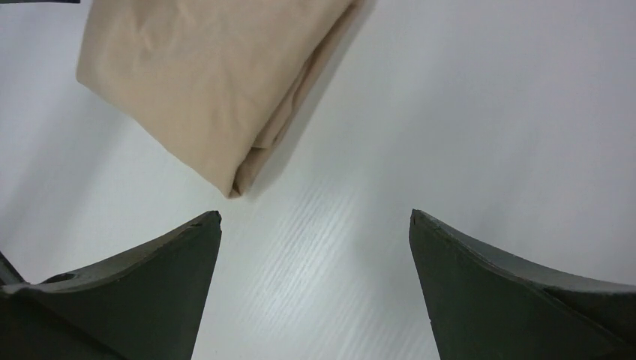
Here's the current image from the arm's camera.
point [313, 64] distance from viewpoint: 27.4cm.
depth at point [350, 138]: 25.6cm.
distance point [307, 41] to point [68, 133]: 31.8cm.
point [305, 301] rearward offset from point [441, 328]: 13.1cm.
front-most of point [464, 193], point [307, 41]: Point [464, 193].
